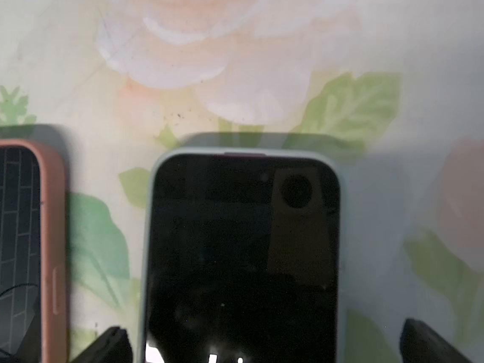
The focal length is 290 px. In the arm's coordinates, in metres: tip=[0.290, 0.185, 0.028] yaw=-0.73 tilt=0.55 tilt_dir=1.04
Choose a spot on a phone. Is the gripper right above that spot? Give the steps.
Phone: pixel (241, 333)
Where the gripper would land: (260, 331)
Error right in the image ~ -0.007 m
Error up in the image ~ -0.001 m
Image right, in the arm's axes = (cos(yaw), sin(yaw)) = (cos(-0.73), sin(-0.73)) = (0.745, -0.667)
Image up, in the arm's axes = (-sin(yaw), cos(yaw)) = (0.667, 0.745)
Move = error right * image right + error up * image up = -0.007 * (0.745, -0.667) + (-0.001) * (0.667, 0.745) = (-0.006, 0.004) m
Target = tip + move = (0.290, 0.185) + (-0.006, 0.004) = (0.284, 0.189) m
Distance to move = sqrt((-0.006)**2 + 0.004**2) = 0.007 m
Lined up (within 0.02 m)? 0.007 < 0.02, so yes
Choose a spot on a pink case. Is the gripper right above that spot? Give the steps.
Pink case: pixel (52, 169)
Where the gripper would land: (260, 331)
Error right in the image ~ -0.086 m
Error up in the image ~ 0.053 m
Image right, in the arm's axes = (cos(yaw), sin(yaw)) = (cos(-0.73), sin(-0.73)) = (0.745, -0.667)
Image up, in the arm's axes = (-sin(yaw), cos(yaw)) = (0.667, 0.745)
Move = error right * image right + error up * image up = -0.086 * (0.745, -0.667) + 0.053 * (0.667, 0.745) = (-0.029, 0.097) m
Target = tip + move = (0.290, 0.185) + (-0.029, 0.097) = (0.261, 0.282) m
Distance to move = sqrt((-0.029)**2 + 0.097**2) = 0.101 m
Lined up (within 0.02 m)? 0.101 >= 0.02, so no
